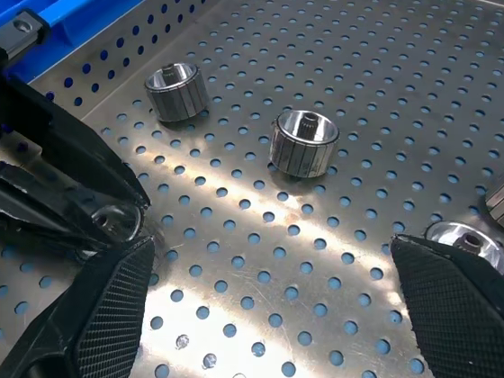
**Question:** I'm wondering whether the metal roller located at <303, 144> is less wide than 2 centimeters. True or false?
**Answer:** False.

